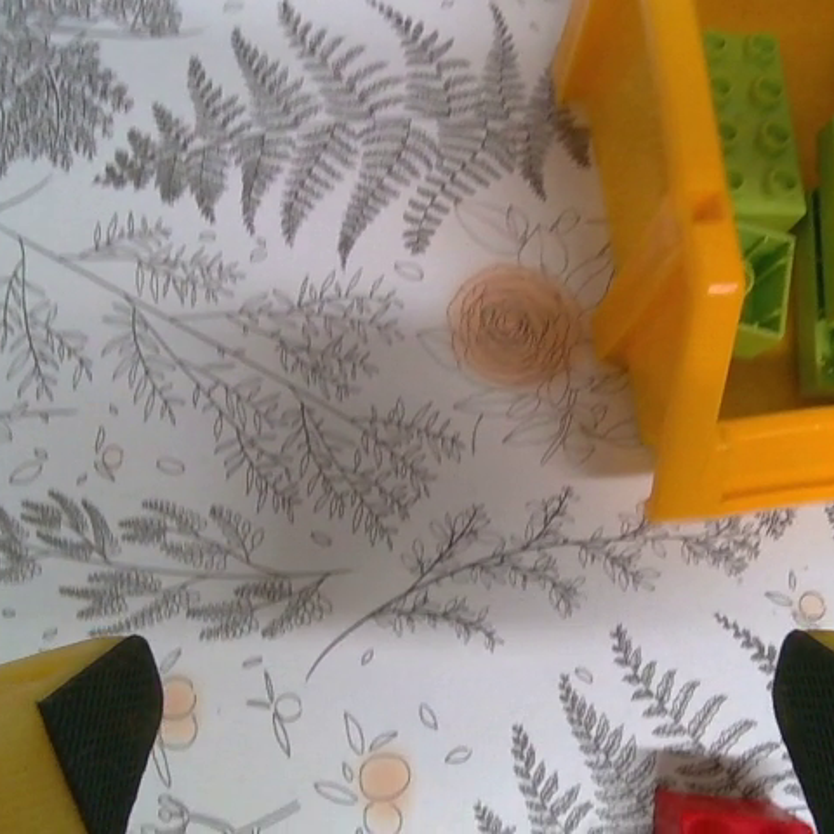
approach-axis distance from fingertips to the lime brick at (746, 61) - 0.166 m
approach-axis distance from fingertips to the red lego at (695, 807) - 0.037 m
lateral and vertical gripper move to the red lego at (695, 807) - Right 0.058 m, down 0.085 m
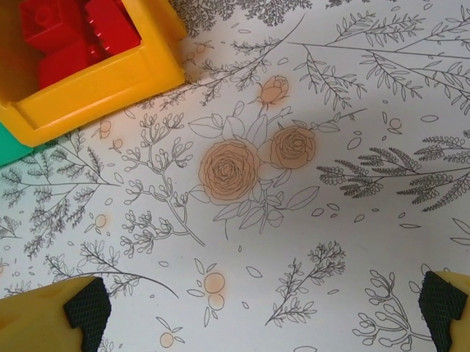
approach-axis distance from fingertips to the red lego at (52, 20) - 0.163 m
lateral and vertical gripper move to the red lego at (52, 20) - Left 0.137 m, up 0.071 m
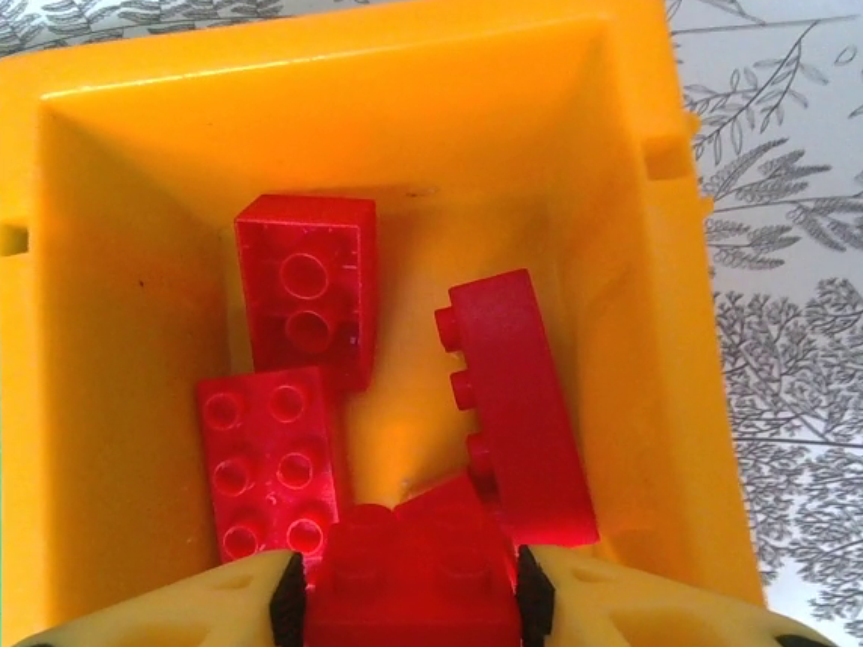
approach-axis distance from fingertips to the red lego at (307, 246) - 0.074 m
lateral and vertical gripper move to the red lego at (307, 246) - Left 0.025 m, up 0.033 m
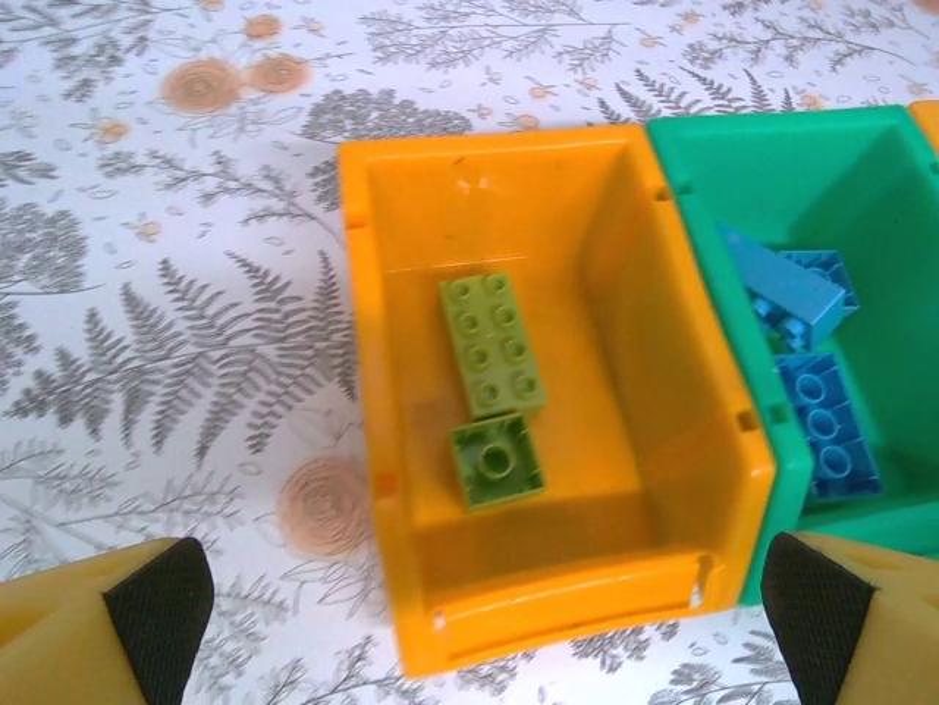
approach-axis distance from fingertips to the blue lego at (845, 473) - 0.118 m
